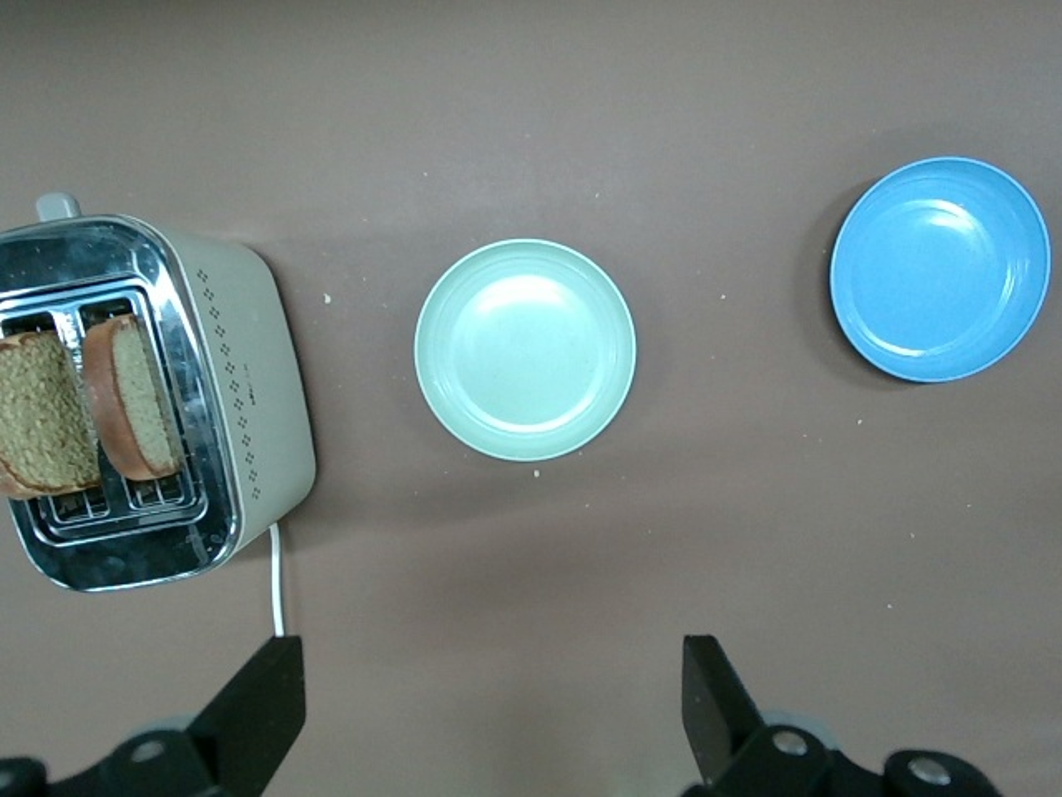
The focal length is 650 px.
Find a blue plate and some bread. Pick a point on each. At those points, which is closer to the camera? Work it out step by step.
Blue plate: at (940, 271), depth ≈ 59.0 cm
Bread: at (128, 399), depth ≈ 39.1 cm
Depths: 39.1 < 59.0
Answer: bread
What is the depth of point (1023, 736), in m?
0.665
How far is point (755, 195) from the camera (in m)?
0.586
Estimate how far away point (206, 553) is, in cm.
44.3
